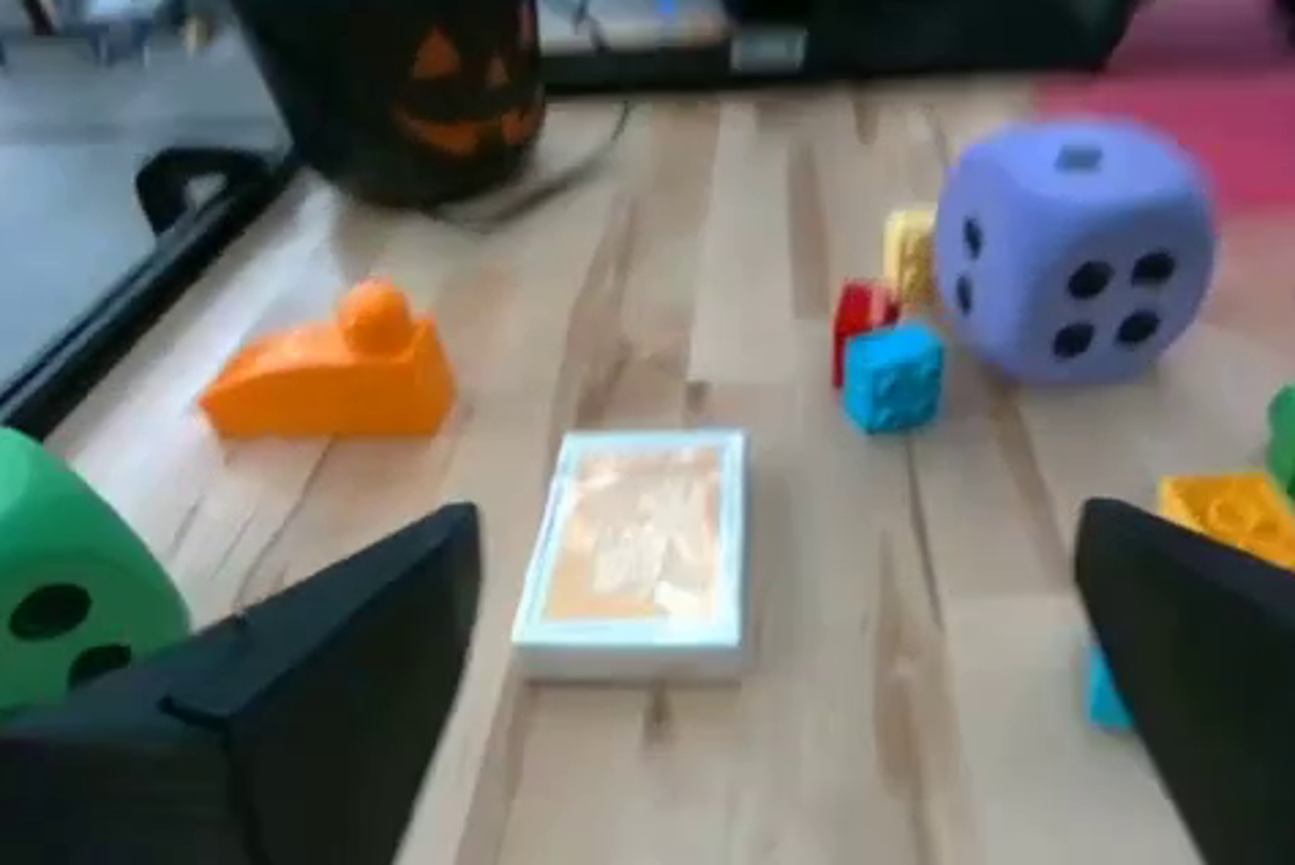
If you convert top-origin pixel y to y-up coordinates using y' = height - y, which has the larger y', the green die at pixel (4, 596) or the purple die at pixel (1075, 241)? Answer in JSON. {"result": "the purple die"}
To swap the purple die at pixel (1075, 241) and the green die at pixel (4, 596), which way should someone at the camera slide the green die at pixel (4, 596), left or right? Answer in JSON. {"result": "right"}
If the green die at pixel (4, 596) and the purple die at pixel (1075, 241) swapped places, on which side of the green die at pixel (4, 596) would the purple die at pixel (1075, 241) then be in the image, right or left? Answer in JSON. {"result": "left"}
